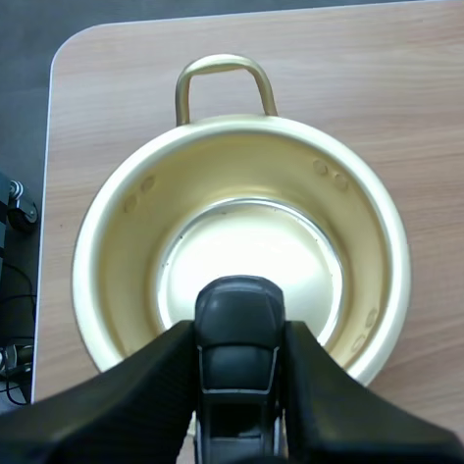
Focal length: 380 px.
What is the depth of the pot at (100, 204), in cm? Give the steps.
Real size: about 16.1 cm
Edge pixels: (89, 208), (403, 225)
Size in the image = sqrt((403 - 89)^2 + (225 - 208)^2) = 314 px
Distance from the camera = focal length * real size / size in the image = 380 * 16.1 / 314 = 19.5 cm
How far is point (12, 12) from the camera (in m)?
1.283
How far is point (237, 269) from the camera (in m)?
0.245
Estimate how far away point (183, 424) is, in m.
0.101
